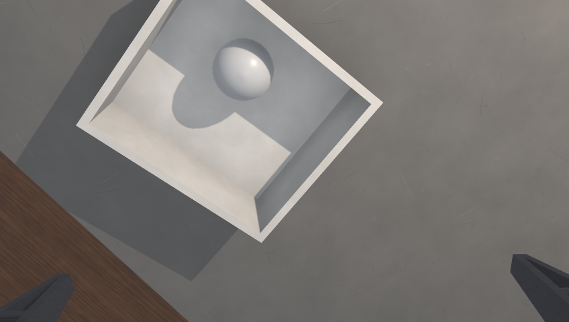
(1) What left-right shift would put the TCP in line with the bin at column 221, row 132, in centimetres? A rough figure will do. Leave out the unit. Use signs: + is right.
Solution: -6
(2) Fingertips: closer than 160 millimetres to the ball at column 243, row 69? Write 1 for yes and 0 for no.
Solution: 0
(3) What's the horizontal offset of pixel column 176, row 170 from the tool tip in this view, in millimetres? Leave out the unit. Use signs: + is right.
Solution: -99
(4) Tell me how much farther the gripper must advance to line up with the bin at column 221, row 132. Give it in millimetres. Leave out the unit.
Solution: 349
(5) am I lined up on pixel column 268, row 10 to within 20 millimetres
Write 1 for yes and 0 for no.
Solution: 0
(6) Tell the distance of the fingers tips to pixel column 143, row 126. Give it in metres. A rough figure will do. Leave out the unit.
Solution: 0.37
